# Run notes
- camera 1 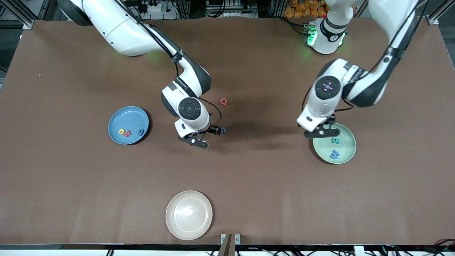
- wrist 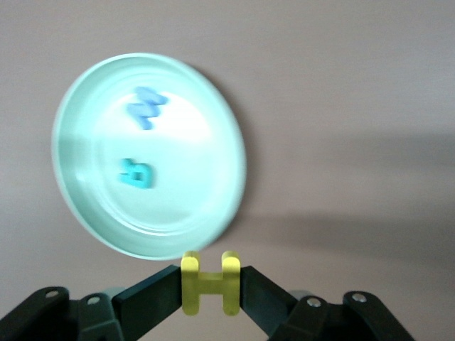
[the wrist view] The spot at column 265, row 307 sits one hundred seven millimetres from the camera.
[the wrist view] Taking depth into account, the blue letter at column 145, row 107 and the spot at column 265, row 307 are two hundred twenty-three millimetres apart.
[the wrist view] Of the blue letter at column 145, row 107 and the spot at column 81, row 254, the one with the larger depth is the spot at column 81, row 254.
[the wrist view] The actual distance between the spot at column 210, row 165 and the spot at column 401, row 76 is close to one hundred seventy-seven millimetres.
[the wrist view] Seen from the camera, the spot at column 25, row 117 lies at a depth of three hundred seventeen millimetres.
